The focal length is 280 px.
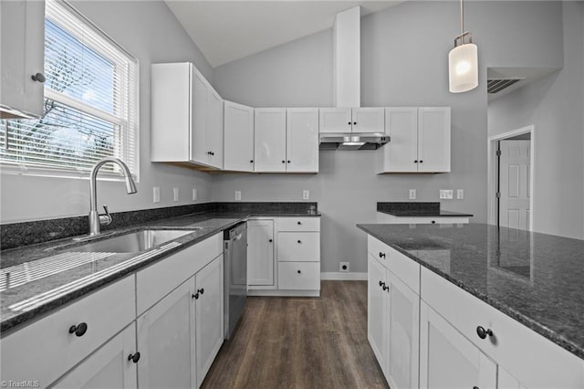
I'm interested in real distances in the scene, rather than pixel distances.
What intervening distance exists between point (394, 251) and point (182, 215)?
2.16 meters

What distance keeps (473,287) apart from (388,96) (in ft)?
11.6

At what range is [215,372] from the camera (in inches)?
73.5

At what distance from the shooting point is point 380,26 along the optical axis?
12.6 feet

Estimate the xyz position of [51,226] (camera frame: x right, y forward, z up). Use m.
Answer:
(-1.18, 1.39, -0.15)

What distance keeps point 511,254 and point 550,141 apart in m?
4.11

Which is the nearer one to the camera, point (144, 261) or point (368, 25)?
point (144, 261)

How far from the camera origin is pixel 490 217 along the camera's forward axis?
4.96 meters

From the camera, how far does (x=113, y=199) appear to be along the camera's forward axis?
1.86m

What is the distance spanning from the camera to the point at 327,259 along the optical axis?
3.88 m

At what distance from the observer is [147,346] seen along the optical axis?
107cm

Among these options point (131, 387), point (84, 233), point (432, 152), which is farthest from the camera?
point (432, 152)

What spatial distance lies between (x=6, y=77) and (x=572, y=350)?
1459 mm

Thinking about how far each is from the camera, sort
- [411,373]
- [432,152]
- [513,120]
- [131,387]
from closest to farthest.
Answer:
[131,387], [411,373], [432,152], [513,120]

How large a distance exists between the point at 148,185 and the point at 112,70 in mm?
859

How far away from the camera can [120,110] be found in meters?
2.04

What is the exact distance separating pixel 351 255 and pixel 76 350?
11.4 ft

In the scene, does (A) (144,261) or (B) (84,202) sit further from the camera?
(B) (84,202)

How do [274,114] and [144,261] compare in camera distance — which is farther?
[274,114]

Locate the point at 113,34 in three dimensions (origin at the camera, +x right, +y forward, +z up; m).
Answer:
(-1.19, 1.89, 1.07)

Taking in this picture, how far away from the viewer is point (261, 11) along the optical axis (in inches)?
121

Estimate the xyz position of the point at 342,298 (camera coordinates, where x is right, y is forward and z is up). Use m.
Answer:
(0.57, 3.20, -1.17)

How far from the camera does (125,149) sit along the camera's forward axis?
207cm
